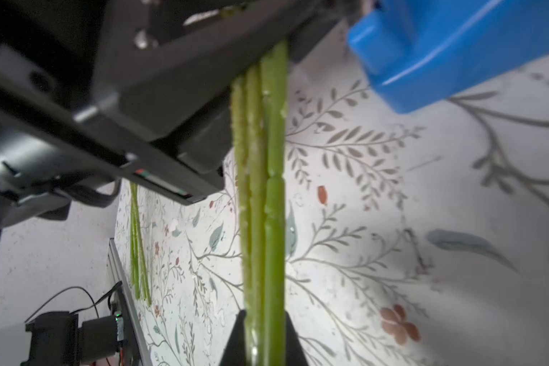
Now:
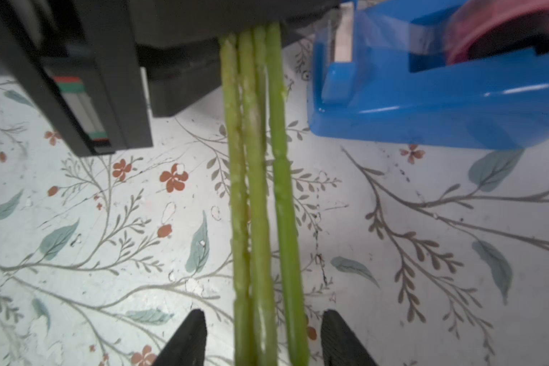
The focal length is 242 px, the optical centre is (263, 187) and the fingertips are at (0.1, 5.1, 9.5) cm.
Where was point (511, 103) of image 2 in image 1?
out of view
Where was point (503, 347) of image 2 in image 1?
out of view
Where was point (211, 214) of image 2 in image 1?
[295, 201]
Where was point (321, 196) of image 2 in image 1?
[400, 155]
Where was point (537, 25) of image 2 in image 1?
out of view
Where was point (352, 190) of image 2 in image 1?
[445, 134]
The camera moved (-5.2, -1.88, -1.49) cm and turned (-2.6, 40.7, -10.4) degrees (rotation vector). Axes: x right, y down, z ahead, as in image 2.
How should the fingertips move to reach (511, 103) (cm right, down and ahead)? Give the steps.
Same point in image 1: out of view, so can't triangulate
Estimated depth ≈ 8.6 cm
Right of the camera ≈ 8.9 cm
Down from the camera ≈ -2.8 cm
From the fingertips = (right, down, depth) - fingertips = (8.9, -2.8, 8.6) - (0.1, 5.1, 9.5) = (8.8, -7.9, -0.9) cm
Would the fingertips close on that exact spot? no
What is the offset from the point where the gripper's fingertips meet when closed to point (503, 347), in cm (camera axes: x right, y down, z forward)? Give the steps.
Same point in image 1: out of view, so can't triangulate
Estimated depth ≈ 11.1 cm
Right of the camera ≈ 11.0 cm
Down from the camera ≈ 6.9 cm
From the fingertips = (right, down, depth) - fingertips = (11.0, 6.9, 11.1) - (0.1, 5.1, 9.5) = (10.9, 1.8, 1.6) cm
Would the fingertips close on that exact spot? no
